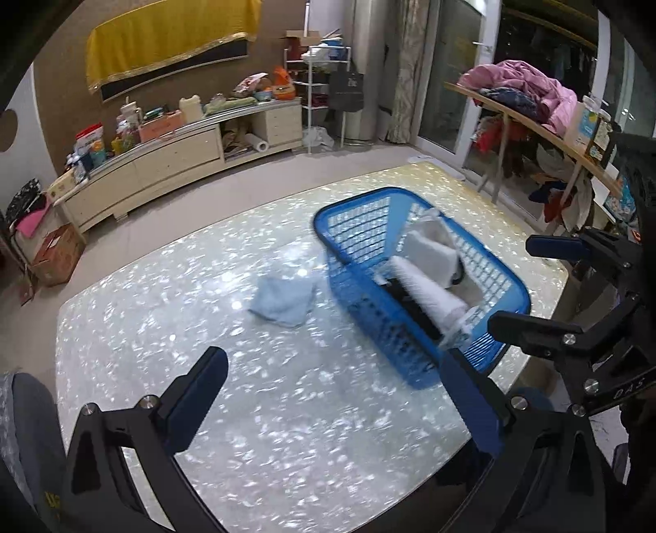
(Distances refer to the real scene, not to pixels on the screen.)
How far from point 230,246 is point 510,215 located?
1832 millimetres

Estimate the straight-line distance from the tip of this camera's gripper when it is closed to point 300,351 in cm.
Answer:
22.0

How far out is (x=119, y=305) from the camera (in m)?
0.35

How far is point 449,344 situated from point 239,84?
197.4cm

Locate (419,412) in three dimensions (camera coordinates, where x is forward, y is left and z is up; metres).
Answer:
(0.280, -0.116, -0.182)

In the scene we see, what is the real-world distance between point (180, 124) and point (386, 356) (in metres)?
1.55

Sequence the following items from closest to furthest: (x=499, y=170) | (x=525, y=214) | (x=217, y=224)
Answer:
(x=217, y=224)
(x=499, y=170)
(x=525, y=214)

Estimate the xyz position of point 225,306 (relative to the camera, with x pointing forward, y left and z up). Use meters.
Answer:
(0.371, 0.168, -0.051)

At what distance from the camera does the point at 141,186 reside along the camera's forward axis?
1.14 m

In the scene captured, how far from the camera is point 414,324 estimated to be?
216 mm

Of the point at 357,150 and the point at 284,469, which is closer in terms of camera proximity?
the point at 284,469

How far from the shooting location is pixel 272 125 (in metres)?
1.45

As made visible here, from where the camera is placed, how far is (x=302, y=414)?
27.8cm

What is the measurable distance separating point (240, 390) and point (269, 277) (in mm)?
185

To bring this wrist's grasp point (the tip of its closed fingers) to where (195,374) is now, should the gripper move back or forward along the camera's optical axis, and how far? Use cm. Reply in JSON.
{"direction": "back", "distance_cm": 5.0}

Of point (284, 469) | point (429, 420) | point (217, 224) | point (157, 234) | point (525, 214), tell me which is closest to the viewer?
point (284, 469)

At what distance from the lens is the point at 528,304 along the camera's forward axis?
0.23 m

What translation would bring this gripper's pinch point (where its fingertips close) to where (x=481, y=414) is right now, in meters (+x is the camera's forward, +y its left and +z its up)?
(-0.065, -0.052, -0.013)

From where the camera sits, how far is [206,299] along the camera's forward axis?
37.7 centimetres

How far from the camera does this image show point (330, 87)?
4.389 ft

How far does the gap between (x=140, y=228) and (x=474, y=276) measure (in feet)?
5.15

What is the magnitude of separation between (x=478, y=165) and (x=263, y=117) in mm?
1720

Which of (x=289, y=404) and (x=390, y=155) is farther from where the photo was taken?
(x=390, y=155)

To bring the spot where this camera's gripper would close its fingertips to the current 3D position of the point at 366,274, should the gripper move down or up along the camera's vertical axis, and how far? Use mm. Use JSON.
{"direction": "up", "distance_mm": 35}

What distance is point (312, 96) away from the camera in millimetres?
1411

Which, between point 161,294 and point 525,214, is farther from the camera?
point 525,214

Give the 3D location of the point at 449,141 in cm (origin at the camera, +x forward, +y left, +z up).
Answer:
(179.9, -102.6, 116.2)
